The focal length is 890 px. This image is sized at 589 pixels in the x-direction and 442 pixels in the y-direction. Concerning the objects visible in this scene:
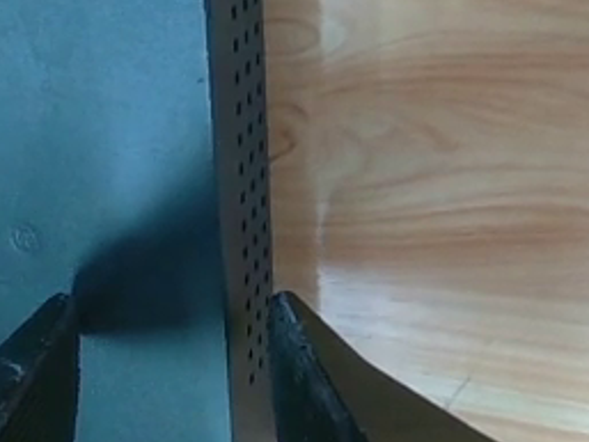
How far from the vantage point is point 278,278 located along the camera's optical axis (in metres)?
0.165

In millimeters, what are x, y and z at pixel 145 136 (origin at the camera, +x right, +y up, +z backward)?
(-22, 13, -130)

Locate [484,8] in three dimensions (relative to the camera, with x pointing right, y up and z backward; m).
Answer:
(0.028, 0.032, -0.134)

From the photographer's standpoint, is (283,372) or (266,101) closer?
(283,372)

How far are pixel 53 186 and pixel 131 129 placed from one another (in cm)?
1.8

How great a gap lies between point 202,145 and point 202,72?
11 mm

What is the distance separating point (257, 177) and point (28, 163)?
1.46 inches

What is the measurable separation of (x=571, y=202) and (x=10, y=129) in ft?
0.290

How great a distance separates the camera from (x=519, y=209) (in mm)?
146

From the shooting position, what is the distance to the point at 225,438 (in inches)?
5.94

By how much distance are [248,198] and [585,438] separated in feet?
0.238

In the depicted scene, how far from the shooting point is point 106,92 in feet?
0.421

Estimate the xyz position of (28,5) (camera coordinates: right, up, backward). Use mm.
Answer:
(-39, 32, -125)

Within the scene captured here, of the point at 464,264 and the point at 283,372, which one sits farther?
the point at 464,264

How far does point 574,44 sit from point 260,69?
0.047 metres

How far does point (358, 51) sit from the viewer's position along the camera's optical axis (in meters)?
0.142

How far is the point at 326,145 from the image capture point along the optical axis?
0.150 m

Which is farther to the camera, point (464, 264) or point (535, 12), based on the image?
point (464, 264)

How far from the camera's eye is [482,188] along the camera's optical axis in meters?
0.147

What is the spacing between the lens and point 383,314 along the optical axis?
16.2 cm

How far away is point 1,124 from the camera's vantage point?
136mm
